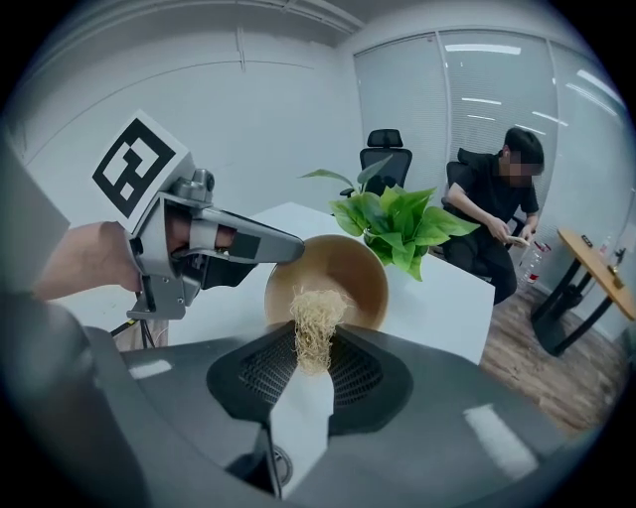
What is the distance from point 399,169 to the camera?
1223 millimetres

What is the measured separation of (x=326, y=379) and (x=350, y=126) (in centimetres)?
241.3

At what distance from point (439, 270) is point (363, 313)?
256 millimetres

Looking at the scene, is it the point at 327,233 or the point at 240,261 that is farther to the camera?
the point at 327,233

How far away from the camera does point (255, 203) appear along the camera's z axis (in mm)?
1491

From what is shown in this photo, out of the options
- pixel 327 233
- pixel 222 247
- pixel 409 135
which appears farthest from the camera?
pixel 409 135

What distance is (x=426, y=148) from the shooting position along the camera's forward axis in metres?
1.21

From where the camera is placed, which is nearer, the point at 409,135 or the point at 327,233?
the point at 327,233

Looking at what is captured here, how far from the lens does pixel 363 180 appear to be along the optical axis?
8.18 inches

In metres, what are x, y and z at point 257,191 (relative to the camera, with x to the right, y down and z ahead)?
(-0.623, -0.610, 1.453)

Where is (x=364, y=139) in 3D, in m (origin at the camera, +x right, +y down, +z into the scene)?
(0.657, -1.566, 1.786)

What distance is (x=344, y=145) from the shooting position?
1.76 meters

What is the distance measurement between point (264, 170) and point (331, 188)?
912 millimetres

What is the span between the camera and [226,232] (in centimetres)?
10.4

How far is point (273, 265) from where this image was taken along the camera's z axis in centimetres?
37.2

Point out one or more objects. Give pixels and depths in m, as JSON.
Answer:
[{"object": "bowl", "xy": [343, 271], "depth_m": 0.172}]

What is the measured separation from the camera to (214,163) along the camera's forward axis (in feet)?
3.62

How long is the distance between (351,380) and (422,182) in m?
1.98
